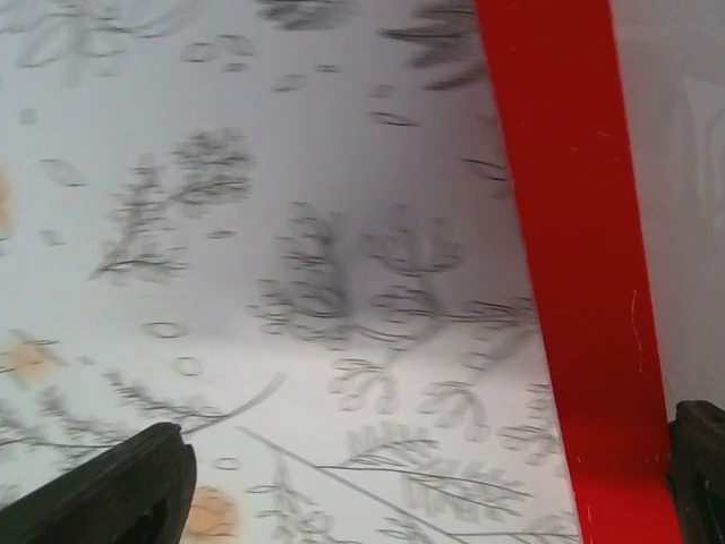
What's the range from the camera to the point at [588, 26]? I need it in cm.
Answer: 7.6 cm
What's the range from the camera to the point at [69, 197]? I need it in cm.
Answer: 12.6 cm
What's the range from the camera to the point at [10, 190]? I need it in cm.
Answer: 12.9 cm
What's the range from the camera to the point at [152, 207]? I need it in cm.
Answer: 12.2 cm
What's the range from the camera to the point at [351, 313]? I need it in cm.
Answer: 11.8 cm
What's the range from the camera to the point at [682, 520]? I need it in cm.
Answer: 8.4 cm
